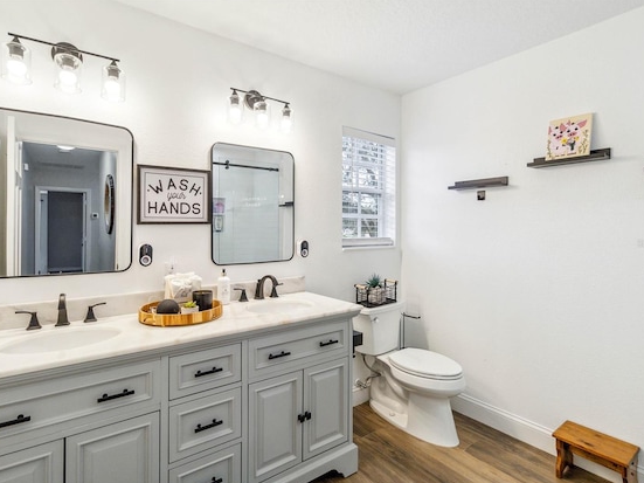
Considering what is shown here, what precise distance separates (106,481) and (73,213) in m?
1.14

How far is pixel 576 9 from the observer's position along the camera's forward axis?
6.14ft

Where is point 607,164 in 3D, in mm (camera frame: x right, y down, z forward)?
(1580, -428, 1995)

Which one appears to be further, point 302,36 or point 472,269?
point 472,269

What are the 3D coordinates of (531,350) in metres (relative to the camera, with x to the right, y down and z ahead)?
(1.35, 0.71, 2.30)

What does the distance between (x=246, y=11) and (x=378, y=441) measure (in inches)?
105

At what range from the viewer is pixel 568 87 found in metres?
2.12

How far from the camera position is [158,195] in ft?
5.90

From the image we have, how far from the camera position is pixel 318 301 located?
211 centimetres

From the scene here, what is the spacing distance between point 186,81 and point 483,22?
169cm

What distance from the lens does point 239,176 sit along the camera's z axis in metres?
2.10

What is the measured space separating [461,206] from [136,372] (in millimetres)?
2372

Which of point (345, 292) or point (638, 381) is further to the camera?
point (345, 292)

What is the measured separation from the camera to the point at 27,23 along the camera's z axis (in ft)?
4.82

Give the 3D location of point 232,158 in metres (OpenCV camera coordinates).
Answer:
(-0.55, -0.50, 2.06)

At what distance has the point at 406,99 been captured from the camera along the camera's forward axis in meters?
3.00

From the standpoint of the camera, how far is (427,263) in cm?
289

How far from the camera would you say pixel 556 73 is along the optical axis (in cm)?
217

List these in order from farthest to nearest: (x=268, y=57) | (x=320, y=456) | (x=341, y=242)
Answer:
(x=341, y=242) > (x=268, y=57) > (x=320, y=456)

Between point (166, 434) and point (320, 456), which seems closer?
point (166, 434)

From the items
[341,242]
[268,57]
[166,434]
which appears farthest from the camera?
[341,242]

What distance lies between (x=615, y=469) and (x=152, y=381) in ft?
7.42

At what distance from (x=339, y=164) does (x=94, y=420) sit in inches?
82.8
